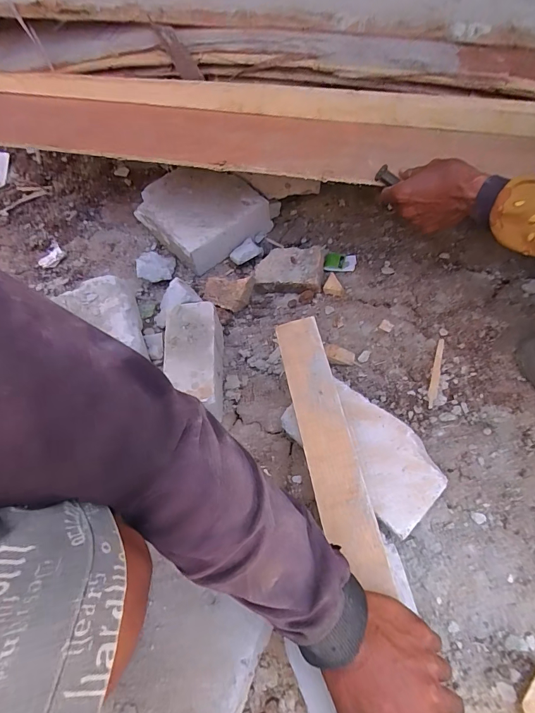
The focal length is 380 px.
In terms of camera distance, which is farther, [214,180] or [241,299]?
[214,180]

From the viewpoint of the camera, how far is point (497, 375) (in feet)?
1.824

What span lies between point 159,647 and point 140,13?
1.147 m

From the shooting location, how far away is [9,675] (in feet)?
0.412

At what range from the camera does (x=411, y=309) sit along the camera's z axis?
2.067ft

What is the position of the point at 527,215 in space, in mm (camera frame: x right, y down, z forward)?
(279, -152, 406)

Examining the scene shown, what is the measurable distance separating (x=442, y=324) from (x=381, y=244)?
0.210 metres

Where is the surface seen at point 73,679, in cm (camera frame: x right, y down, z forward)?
(-6.9, 11.5, 13.5)

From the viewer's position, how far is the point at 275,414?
576mm

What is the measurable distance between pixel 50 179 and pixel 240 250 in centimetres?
64.7

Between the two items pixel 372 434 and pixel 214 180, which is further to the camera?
pixel 214 180

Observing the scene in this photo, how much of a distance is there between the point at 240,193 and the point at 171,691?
0.780 metres

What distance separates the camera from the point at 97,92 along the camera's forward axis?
0.799m

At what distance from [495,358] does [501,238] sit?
20.6 cm

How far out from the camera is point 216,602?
0.408m

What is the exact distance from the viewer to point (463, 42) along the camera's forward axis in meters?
0.652

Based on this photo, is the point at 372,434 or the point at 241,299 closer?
the point at 372,434

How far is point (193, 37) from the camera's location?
0.861 m

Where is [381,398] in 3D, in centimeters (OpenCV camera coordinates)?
(17.1, 6.3, 56.9)

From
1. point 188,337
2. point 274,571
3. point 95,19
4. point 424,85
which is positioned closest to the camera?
point 274,571

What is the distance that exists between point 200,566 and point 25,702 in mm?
123

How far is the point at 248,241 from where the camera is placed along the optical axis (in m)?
0.769

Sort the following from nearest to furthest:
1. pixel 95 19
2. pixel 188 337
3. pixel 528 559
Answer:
pixel 528 559, pixel 188 337, pixel 95 19
